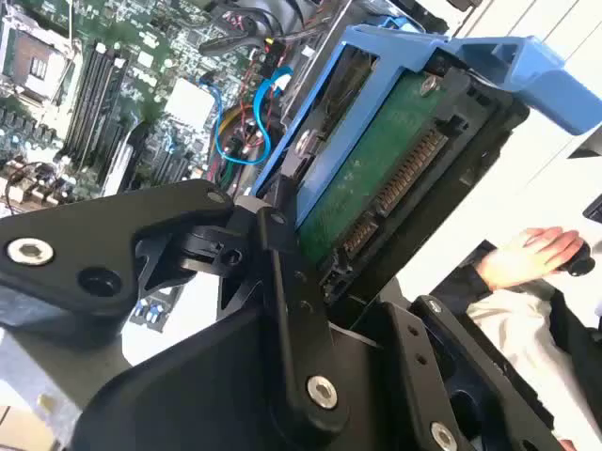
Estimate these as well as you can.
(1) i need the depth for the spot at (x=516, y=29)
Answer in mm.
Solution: Looks like 400 mm.
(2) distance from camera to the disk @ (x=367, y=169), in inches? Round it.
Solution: Close to 5 in.
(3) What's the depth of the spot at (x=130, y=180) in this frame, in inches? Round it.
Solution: Estimated at 18 in.
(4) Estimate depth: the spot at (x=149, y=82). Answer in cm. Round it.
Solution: Roughly 41 cm.
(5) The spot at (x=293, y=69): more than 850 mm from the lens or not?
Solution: No.
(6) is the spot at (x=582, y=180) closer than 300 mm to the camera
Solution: No.
